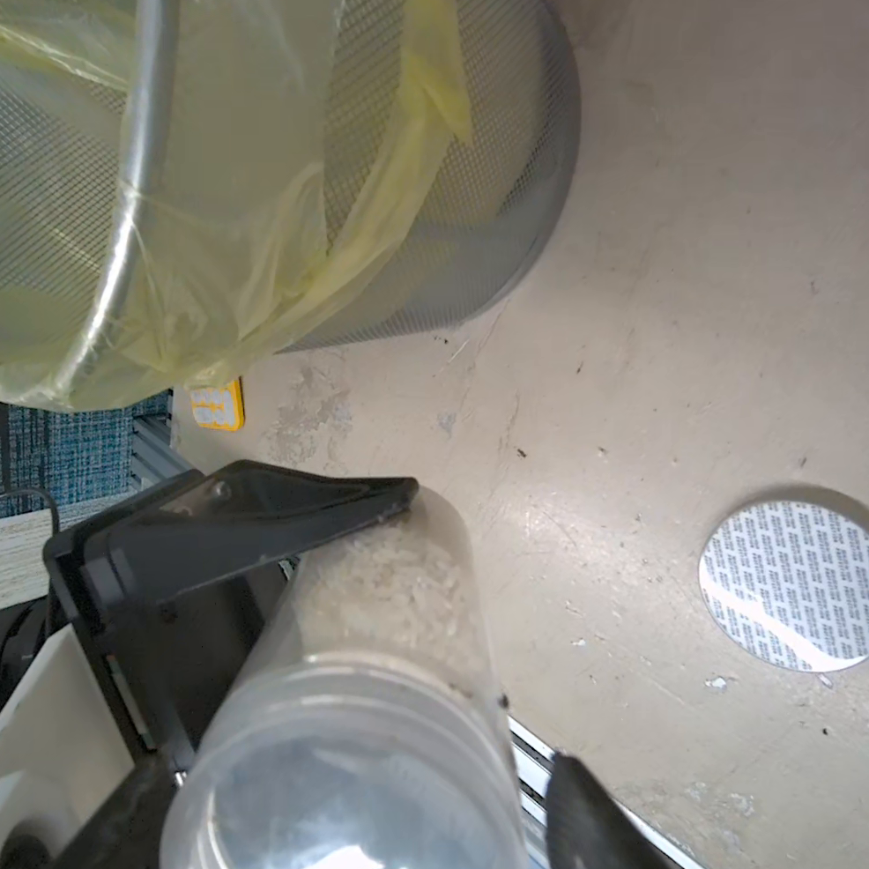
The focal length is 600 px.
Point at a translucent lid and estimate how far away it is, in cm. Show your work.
Pixel: (339, 846)
Edges: (164, 831), (518, 831)
Size in the image = 518 − 164 = 354 px
True size ≈ 5.2 cm
Depth = focal length × true size / size in the image = 600 × 5.2 / 354 = 8.8 cm
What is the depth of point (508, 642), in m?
0.435
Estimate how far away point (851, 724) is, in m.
0.302
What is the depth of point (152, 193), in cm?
15.9
